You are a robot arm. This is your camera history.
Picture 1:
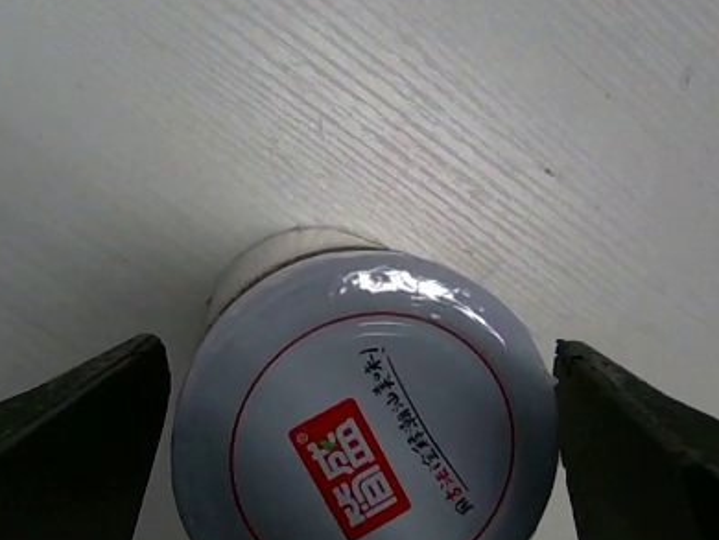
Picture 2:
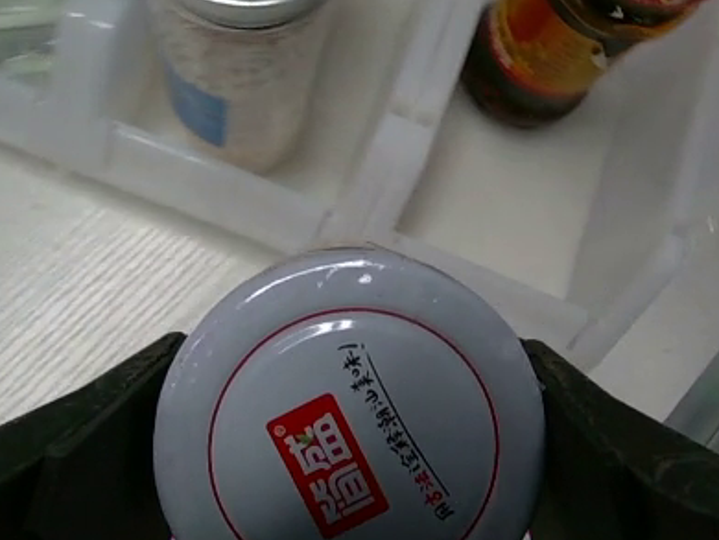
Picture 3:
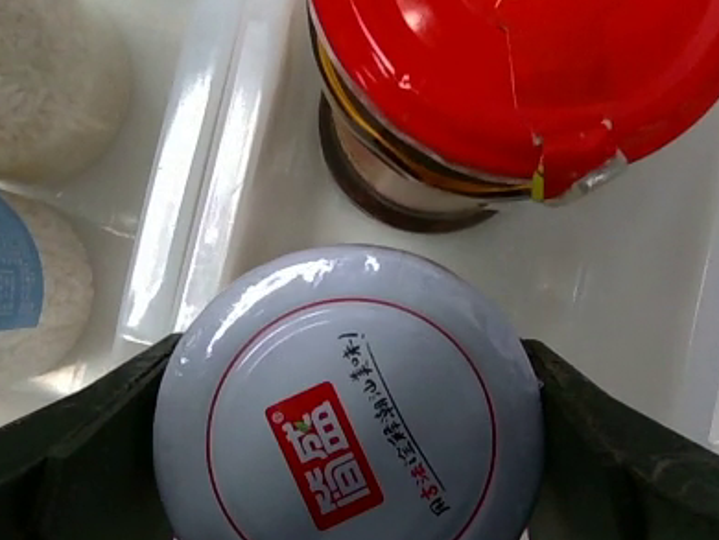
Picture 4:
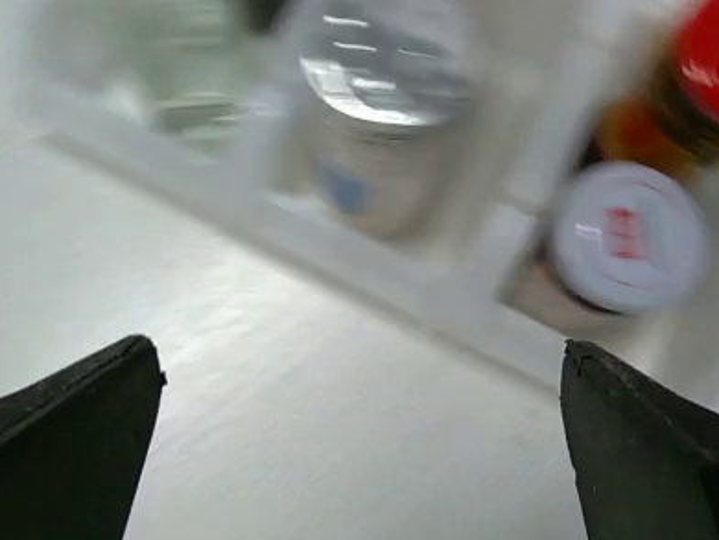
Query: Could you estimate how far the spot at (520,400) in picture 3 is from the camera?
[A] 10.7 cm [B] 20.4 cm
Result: [A]
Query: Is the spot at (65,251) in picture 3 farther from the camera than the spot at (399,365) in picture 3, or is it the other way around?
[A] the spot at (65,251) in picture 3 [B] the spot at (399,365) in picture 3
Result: [A]
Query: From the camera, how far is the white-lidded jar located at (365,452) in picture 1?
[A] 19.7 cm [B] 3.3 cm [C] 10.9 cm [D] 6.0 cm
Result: [C]
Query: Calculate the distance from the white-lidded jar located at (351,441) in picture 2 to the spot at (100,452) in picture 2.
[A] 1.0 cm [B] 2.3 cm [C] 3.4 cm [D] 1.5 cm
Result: [C]
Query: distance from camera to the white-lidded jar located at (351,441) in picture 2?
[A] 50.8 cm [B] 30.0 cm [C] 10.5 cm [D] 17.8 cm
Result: [C]
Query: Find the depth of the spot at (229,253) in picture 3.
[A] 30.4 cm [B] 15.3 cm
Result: [B]
